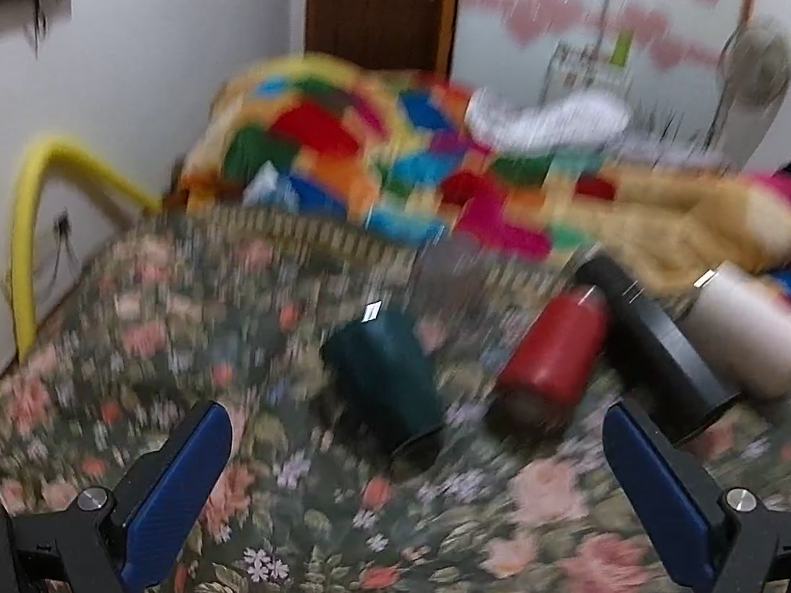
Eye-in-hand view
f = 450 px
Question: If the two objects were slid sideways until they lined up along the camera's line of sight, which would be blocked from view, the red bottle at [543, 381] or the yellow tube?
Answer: The yellow tube.

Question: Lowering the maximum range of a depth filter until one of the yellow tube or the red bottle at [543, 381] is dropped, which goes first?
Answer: The yellow tube.

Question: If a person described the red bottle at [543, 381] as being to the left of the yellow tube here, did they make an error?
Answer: Yes.

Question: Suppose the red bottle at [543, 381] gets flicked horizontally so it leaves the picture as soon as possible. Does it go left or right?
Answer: Right.

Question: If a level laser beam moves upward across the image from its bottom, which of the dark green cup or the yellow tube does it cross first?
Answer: The dark green cup.

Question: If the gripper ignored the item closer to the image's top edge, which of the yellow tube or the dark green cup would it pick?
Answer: The dark green cup.

